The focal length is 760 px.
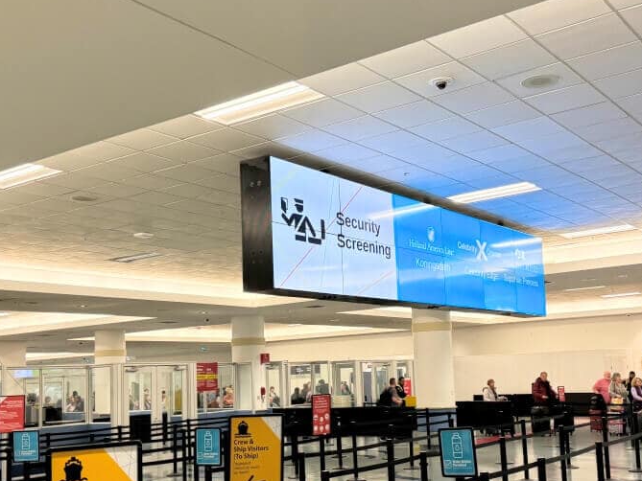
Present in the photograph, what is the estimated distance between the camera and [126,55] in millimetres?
4425

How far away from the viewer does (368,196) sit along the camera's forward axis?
375 inches

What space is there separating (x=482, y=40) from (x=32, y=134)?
3.49 meters

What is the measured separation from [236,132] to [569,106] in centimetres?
337

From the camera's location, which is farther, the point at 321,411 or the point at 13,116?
the point at 321,411

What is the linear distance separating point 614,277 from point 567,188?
742 centimetres

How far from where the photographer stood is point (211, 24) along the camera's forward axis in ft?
13.4

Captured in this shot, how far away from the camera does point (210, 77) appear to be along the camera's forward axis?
4.75 m

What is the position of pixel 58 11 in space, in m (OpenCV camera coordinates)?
(-1.30, -1.13, 3.91)

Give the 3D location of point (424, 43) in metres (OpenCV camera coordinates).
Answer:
(0.82, -1.55, 6.15)

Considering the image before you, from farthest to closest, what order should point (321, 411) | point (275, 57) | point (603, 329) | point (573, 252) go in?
point (603, 329) > point (573, 252) > point (321, 411) > point (275, 57)

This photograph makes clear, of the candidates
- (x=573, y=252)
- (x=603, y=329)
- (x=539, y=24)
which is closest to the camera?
(x=539, y=24)

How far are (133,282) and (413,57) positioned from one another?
481 inches

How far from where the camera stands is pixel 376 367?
89.7ft

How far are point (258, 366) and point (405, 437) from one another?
551cm

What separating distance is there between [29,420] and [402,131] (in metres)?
12.8

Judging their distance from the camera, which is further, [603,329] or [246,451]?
[603,329]

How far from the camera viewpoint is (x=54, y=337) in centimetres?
2651

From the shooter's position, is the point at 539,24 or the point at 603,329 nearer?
the point at 539,24

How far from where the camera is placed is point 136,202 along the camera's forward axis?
34.6ft

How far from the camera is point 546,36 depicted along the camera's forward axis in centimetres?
610

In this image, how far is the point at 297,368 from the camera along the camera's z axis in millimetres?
26058

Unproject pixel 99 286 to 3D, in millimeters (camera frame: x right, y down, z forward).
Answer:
(-4794, 1006, 16655)
